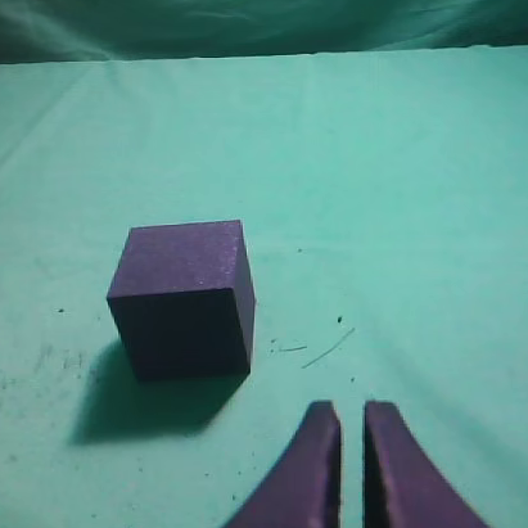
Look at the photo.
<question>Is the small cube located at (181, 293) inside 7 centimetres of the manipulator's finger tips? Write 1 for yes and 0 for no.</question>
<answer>0</answer>
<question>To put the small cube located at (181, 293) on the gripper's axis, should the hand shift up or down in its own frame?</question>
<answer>down</answer>
